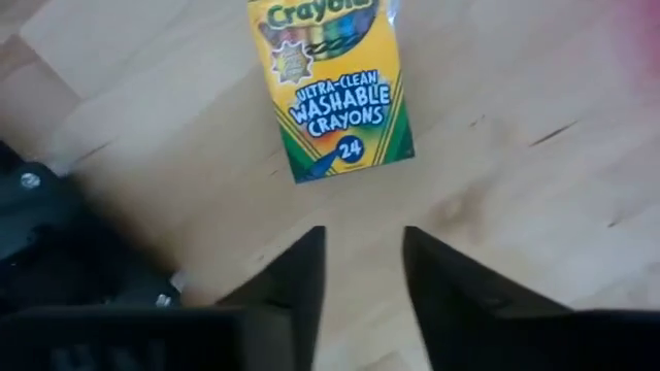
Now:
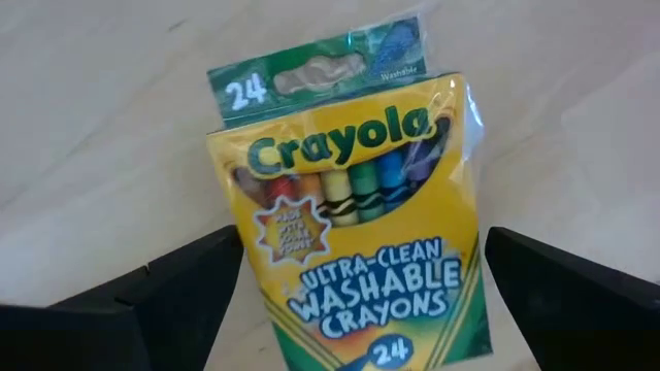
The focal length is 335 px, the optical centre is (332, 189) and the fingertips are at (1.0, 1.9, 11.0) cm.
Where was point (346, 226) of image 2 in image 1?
[321, 60]
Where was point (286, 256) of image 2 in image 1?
[288, 78]
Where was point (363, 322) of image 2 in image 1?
[332, 126]
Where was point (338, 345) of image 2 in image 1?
[318, 142]
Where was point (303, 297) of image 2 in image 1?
[297, 106]
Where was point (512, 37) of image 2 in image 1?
out of view
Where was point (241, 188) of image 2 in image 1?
[263, 35]
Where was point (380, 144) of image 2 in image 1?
[339, 10]
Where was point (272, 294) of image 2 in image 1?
[280, 104]
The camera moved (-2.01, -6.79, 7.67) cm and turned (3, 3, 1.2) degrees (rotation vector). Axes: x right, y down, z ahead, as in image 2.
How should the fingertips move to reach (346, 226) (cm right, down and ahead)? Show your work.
Same point in image 1: (321, 60)
Lens distortion: small
Without the rotation = (321, 60) rotated by (-3, -3, -1.2) degrees = (301, 80)
Shift in y = 80 - 226 = -146 px
Pixels from centre = 80 - 189 = -109 px
Depth = (focal length · move down - pixels from centre · move ahead) / shift = (335 · (-6.79) - (-109) · 7.67) / (-146) = (-2274.65 - (-836.03)) / (-146) = -1438.62 / (-146) = 9.9 cm
Right of the camera = (x - centre x) · depth / focal length = (346 - 332) · 9.9 / 335 = 0.4 cm
Down from the camera = (y - centre y) · depth / focal length = (226 - 189) · 9.9 / 335 = 1.1 cm
From the fingertips = (right, down, depth) - fingertips = (0.4, 1.1, 9.9) - (1.0, 1.9, 11.0) = (-0.6, -0.8, -1.1) cm
Between the fingers? maybe
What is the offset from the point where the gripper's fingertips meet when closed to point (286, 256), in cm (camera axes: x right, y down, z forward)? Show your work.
Same point in image 1: (288, 78)
Lens distortion: small
Without the rotation = (288, 78) rotated by (-3, -3, -1.2) degrees = (269, 97)
Shift in y = 97 - 256 = -159 px
Pixels from centre = 97 - 189 = -92 px
Depth = (focal length · move down - pixels from centre · move ahead) / shift = (335 · (-6.79) - (-92) · 7.67) / (-159) = (-2274.65 - (-705.64)) / (-159) = -1569.01 / (-159) = 9.9 cm
Right of the camera = (x - centre x) · depth / focal length = (286 - 332) · 9.9 / 335 = -1.4 cm
Down from the camera = (y - centre y) · depth / focal length = (256 - 189) · 9.9 / 335 = 2.0 cm
From the fingertips = (right, down, depth) - fingertips = (-1.4, 2.0, 9.9) - (1.0, 1.9, 11.0) = (-2.4, 0.1, -1.1) cm
Between the fingers? maybe
